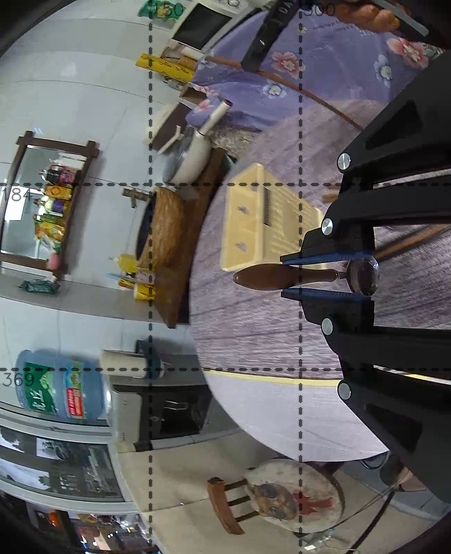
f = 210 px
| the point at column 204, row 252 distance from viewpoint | 66.4 centimetres |
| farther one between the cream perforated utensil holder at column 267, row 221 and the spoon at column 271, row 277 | The cream perforated utensil holder |
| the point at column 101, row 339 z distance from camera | 74.8 centimetres |
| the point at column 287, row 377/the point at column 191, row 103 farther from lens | The point at column 191, row 103 |
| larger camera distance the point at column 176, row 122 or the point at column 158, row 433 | The point at column 176, row 122 |
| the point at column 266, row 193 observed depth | 25.0 centimetres |
